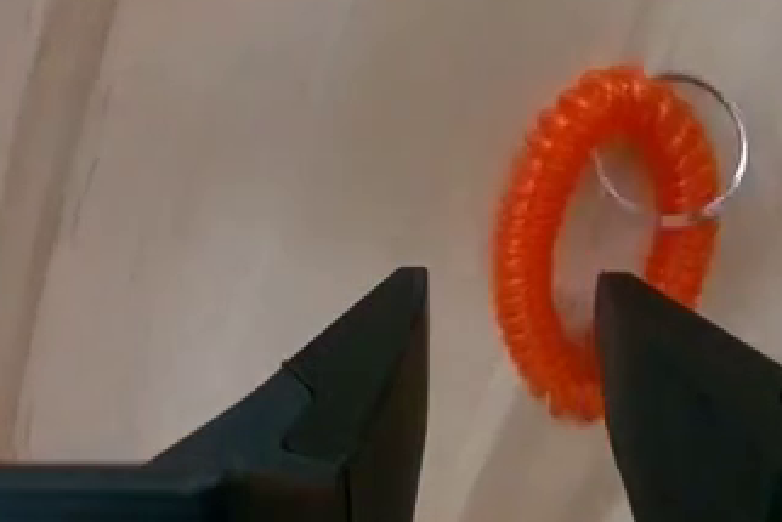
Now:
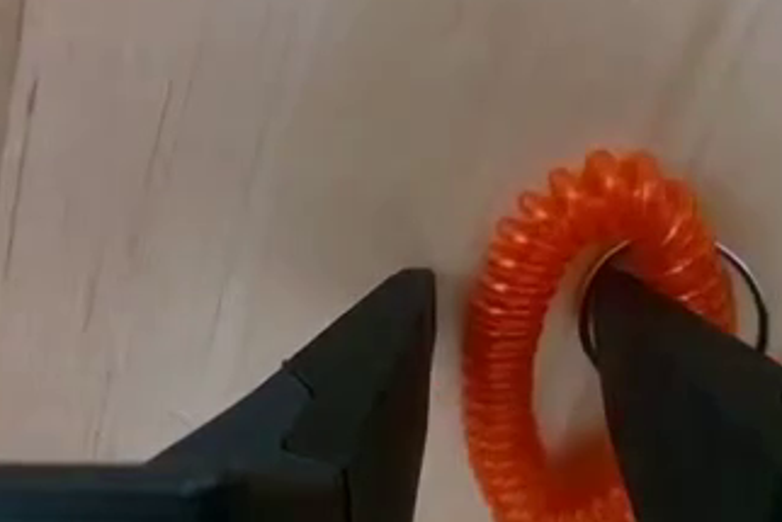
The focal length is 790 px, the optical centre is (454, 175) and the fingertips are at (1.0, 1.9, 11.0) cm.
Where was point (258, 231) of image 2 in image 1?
[288, 211]
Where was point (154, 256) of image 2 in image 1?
[198, 231]
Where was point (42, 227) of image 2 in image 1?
[106, 208]
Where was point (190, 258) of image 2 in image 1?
[229, 233]
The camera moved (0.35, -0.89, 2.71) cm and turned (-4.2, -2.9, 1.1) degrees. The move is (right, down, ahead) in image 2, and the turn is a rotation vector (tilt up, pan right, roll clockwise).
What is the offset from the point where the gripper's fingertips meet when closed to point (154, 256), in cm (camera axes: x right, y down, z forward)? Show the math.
Match in image 1: (198, 231)
Lens distortion: small
Corrected for the turn = (198, 231) rotated by (4.2, 2.9, -1.1) degrees = (243, 177)
Parallax in x = 243 − 154 = 89 px
Pixels from centre = 243 − 454 = -211 px
Depth = (focal length × move right − pixels from centre × move ahead) / parallax = (790 × 0.35 − (-211) × 2.71) / 89 = (276.5 − (-571.81)) / 89 = 848.31 / 89 = 9.5 cm
Right of the camera = (x − centre x) × depth / focal length = (154 − 454) × 9.5 / 790 = -3.6 cm
Down from the camera = (y − centre y) × depth / focal length = (256 − 175) × 9.5 / 790 = 1.0 cm
From the fingertips = (right, down, depth) − fingertips = (-3.6, 1.0, 9.5) − (1.0, 1.9, 11.0) = (-4.6, -0.9, -1.5) cm
Would closing now pinch that exact spot? maybe
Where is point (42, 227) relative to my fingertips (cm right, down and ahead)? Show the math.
Match in image 1: (106, 208)
Lens distortion: small
Corrected for the turn = (106, 208) rotated by (4.2, 2.9, -1.1) degrees = (153, 156)
Parallax in x = 153 − 42 = 111 px
Pixels from centre = 153 − 454 = -301 px
Depth = (focal length × move right − pixels from centre × move ahead) / parallax = (790 × 0.35 − (-301) × 2.71) / 111 = (276.5 − (-815.71)) / 111 = 1092.21 / 111 = 9.8 cm
Right of the camera = (x − centre x) × depth / focal length = (42 − 454) × 9.8 / 790 = -5.1 cm
Down from the camera = (y − centre y) × depth / focal length = (227 − 175) × 9.8 / 790 = 0.6 cm
From the fingertips = (right, down, depth) − fingertips = (-5.1, 0.6, 9.8) − (1.0, 1.9, 11.0) = (-6.1, -1.3, -1.2) cm
Would closing now pinch that exact spot? no
